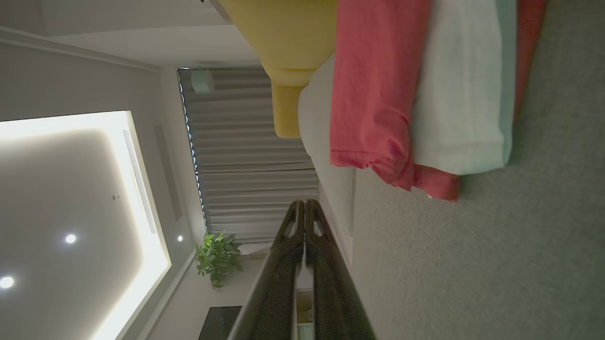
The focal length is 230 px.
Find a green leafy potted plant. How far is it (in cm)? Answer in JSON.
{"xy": [218, 257], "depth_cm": 338.1}
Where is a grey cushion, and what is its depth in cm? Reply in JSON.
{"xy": [473, 259], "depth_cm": 14.3}
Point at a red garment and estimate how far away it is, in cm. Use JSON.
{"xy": [373, 94], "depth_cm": 16.3}
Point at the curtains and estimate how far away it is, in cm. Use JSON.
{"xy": [245, 156], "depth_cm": 375.6}
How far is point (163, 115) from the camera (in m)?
3.40
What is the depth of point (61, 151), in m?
2.03
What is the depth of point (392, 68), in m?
0.14
